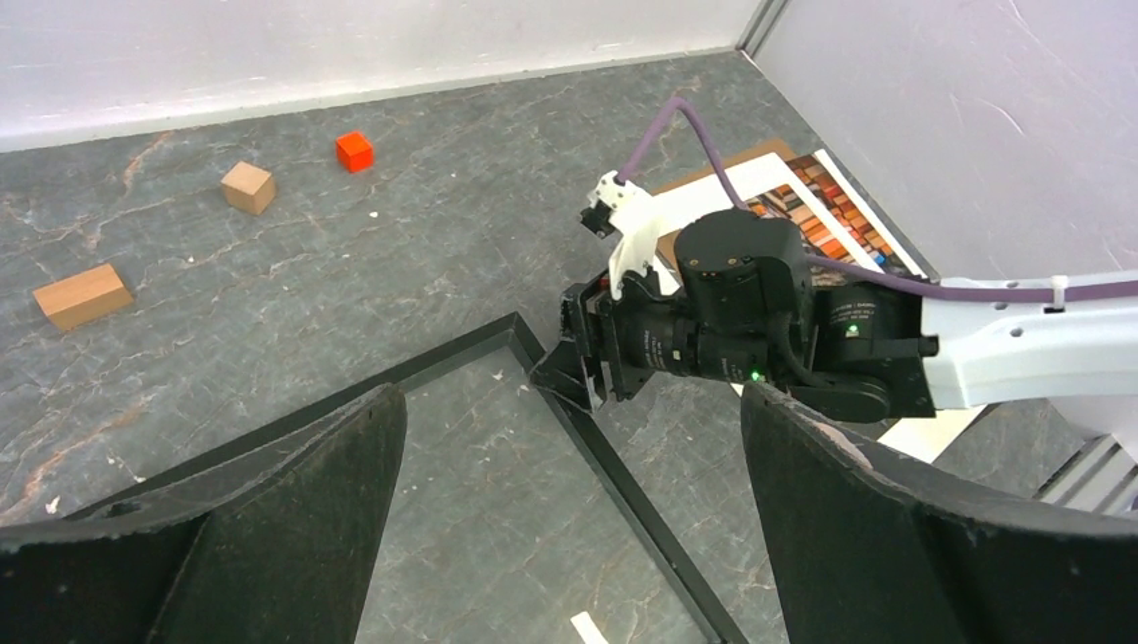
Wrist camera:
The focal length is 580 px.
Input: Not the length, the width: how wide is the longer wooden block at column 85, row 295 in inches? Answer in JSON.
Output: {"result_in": 1.3}
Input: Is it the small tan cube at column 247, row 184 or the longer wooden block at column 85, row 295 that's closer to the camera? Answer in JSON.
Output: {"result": "longer wooden block"}
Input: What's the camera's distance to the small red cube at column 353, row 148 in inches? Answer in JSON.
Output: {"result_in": 22.1}
